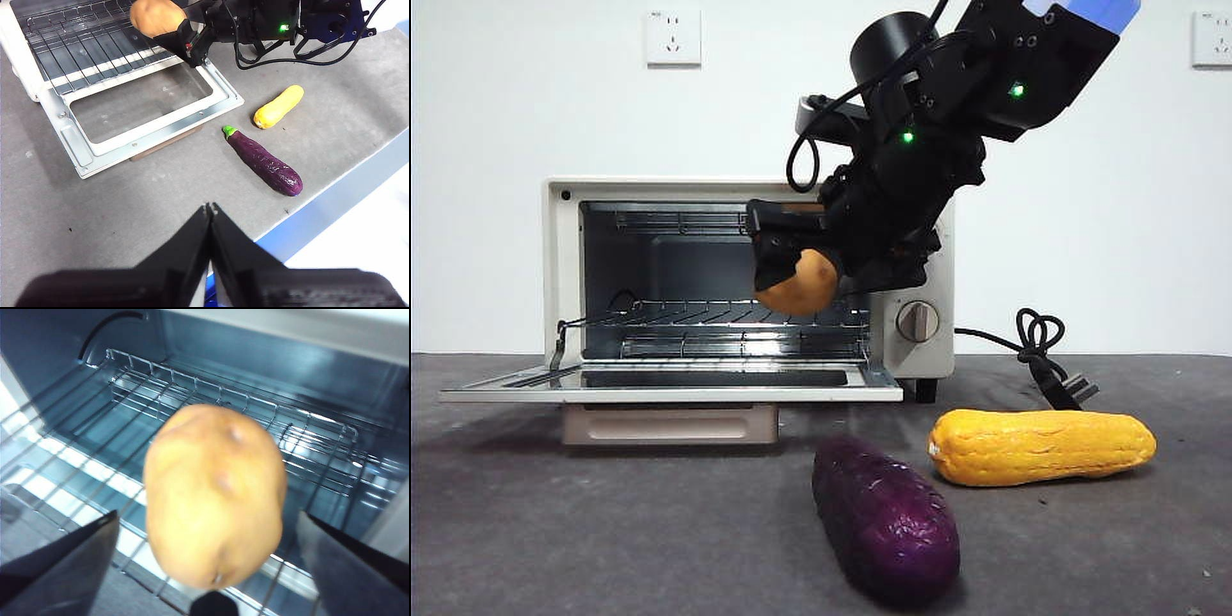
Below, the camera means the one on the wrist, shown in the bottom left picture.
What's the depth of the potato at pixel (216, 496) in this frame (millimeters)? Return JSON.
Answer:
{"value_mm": 109}
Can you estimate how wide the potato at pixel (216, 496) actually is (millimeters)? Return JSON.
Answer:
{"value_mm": 60}
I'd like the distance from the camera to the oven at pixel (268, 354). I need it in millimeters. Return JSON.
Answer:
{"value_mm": 303}
